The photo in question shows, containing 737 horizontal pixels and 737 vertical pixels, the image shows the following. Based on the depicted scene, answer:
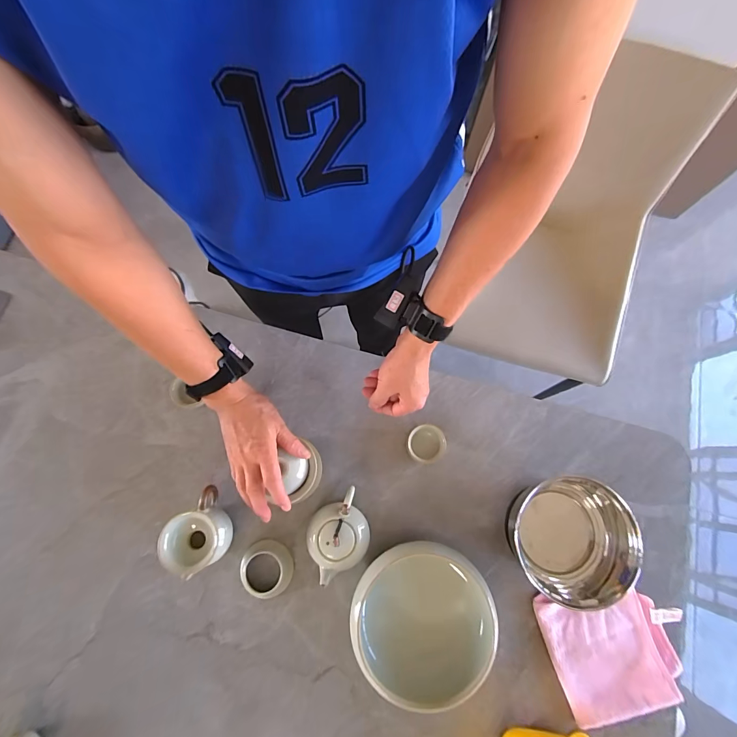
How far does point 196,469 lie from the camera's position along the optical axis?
0.582 metres

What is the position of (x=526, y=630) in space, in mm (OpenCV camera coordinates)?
(230, 380, 534)

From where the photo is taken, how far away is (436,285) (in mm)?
436

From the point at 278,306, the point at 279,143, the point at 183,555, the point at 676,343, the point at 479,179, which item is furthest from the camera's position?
the point at 676,343

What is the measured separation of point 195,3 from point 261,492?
1.584 ft

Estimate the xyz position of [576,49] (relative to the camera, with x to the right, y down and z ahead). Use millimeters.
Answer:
(136, -208, 240)

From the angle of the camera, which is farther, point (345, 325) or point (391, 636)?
point (345, 325)

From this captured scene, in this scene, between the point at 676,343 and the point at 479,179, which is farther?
the point at 676,343

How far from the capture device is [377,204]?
1.139ft

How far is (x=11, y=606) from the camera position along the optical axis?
53.1 centimetres

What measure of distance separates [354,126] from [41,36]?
167 millimetres

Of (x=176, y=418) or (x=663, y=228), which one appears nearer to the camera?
(x=176, y=418)

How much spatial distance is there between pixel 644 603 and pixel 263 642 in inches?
21.64

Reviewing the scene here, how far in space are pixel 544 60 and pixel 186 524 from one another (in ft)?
1.978

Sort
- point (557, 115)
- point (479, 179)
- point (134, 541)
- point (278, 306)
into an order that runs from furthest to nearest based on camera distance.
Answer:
point (278, 306) → point (134, 541) → point (479, 179) → point (557, 115)

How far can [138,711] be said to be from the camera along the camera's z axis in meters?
0.496

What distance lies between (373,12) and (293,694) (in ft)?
2.365

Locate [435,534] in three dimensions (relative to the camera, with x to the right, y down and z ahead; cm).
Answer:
(10.3, 25.5, 56.5)

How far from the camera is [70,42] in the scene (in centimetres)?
18.1

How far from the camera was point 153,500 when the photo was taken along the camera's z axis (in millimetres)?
563

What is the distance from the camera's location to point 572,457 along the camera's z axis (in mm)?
595

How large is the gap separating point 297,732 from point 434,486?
376 mm

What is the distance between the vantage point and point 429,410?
0.612m
